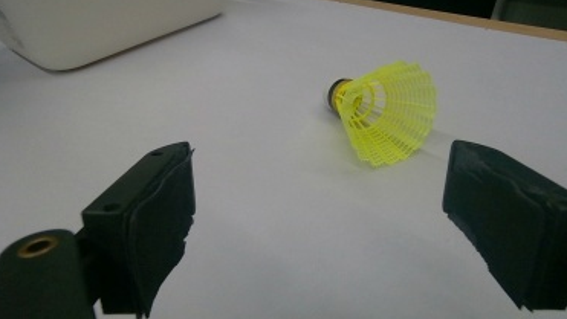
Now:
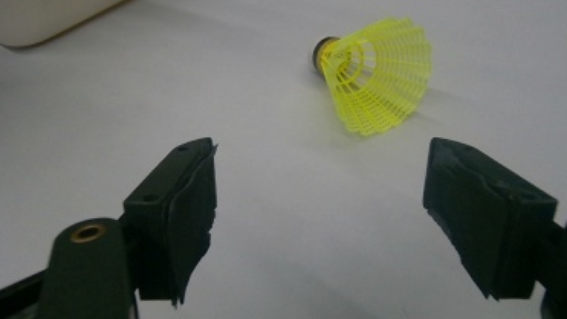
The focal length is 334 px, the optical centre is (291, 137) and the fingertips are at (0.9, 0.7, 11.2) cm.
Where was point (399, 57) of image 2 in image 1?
[407, 98]
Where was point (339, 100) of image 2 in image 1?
[352, 133]
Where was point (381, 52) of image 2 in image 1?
[390, 94]
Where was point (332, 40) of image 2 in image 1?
[346, 81]
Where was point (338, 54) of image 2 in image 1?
[353, 90]
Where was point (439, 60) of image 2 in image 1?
[442, 107]
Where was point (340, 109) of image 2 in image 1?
[352, 140]
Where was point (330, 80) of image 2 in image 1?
[345, 113]
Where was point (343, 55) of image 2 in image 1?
[358, 91]
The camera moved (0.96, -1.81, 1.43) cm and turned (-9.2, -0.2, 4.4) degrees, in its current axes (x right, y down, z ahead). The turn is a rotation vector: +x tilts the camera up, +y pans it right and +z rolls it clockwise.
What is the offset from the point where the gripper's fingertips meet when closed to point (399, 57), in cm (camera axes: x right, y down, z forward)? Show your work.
Same point in image 1: (407, 98)
Lens distortion: small
With the camera's turn undone = (407, 98) rotated by (9.2, 0.2, -4.4) degrees = (407, 33)
Disparity in y = 33 - 57 = -24 px
Pixels from centre = 33 - 137 = -104 px
Depth = (focal length × move down - pixels from centre × move ahead) / disparity = (334 × (-1.81) - (-104) × 1.43) / (-24) = (-604.54 - (-148.72)) / (-24) = -455.82 / (-24) = 19.0 cm
Right of the camera = (x - centre x) × depth / focal length = (399 - 291) × 19.0 / 334 = 6.1 cm
Down from the camera = (y - centre y) × depth / focal length = (57 - 137) × 19.0 / 334 = -4.6 cm
From the fingertips = (right, down, depth) - fingertips = (6.1, -4.6, 19.0) - (0.9, 0.7, 11.2) = (5.2, -5.3, 7.8) cm
Between the fingers? no
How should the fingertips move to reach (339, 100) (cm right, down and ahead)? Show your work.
Same point in image 1: (352, 133)
Lens distortion: small
With the camera's turn undone = (352, 133) rotated by (9.2, 0.2, -4.4) degrees = (352, 74)
Disparity in y = 74 - 100 = -26 px
Pixels from centre = 74 - 137 = -63 px
Depth = (focal length × move down - pixels from centre × move ahead) / disparity = (334 × (-1.81) - (-63) × 1.43) / (-26) = (-604.54 - (-90.09)) / (-26) = -514.45 / (-26) = 19.8 cm
Right of the camera = (x - centre x) × depth / focal length = (339 - 291) × 19.8 / 334 = 2.8 cm
Down from the camera = (y - centre y) × depth / focal length = (100 - 137) × 19.8 / 334 = -2.2 cm
From the fingertips = (right, down, depth) - fingertips = (2.8, -2.2, 19.8) - (0.9, 0.7, 11.2) = (1.9, -2.9, 8.6) cm
Between the fingers? no
